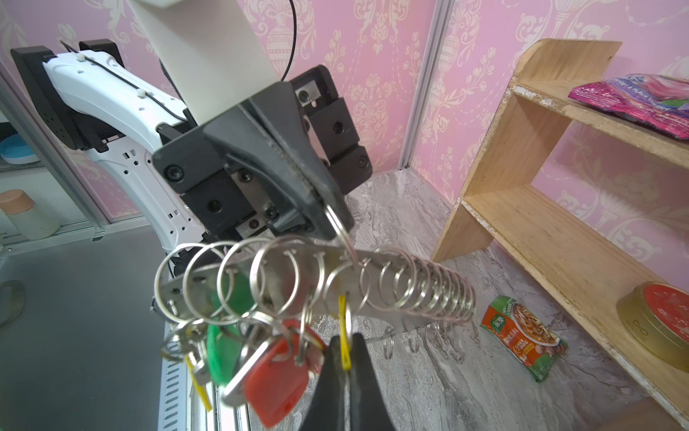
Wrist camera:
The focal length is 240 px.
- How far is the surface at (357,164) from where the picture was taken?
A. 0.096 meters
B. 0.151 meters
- B
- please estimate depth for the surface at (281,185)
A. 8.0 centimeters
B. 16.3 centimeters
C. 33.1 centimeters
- A
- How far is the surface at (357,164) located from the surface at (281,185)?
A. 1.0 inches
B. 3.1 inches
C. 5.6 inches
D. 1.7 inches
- B
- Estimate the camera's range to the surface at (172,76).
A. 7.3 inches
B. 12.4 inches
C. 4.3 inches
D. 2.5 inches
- C
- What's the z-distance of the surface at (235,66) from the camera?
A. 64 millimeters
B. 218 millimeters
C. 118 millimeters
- C
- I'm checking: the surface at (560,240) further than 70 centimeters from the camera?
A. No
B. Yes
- A
